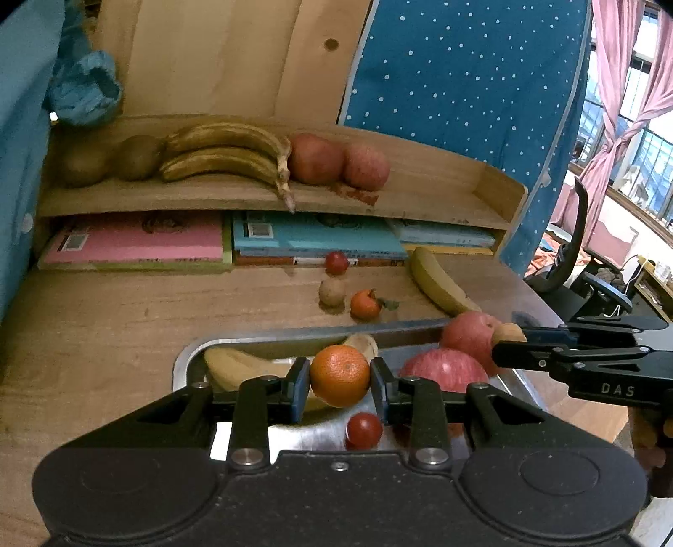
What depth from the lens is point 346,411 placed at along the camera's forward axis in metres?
0.22

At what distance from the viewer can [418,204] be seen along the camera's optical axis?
41.0 centimetres

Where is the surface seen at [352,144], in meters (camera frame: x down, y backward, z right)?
(-0.187, -0.374, 0.017)

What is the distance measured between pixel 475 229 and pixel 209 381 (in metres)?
0.47

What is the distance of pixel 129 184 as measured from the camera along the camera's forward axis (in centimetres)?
27.4

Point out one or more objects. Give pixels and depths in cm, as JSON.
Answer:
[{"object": "metal tray", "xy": [253, 339], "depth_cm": 23.2}, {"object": "office chair", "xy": [607, 289], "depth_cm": 74.7}, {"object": "banana", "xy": [437, 284], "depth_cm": 33.8}, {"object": "tangerine", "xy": [365, 304], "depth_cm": 29.1}, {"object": "kiwi", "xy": [331, 291], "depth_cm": 29.6}, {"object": "wooden shelf", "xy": [421, 197], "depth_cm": 43.3}]

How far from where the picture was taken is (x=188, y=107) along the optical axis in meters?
0.32

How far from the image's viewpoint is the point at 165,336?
22.5cm

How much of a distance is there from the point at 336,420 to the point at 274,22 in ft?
1.42

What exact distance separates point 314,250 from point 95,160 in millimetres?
278

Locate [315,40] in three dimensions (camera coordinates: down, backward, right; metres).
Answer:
(-0.314, -0.304, -0.031)

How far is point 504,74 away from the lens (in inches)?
15.51

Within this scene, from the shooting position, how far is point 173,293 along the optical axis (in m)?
0.27

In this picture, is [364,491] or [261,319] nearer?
[364,491]

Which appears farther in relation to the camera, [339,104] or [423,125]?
[423,125]

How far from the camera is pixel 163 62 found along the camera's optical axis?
26.5 centimetres

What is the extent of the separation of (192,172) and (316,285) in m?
0.19
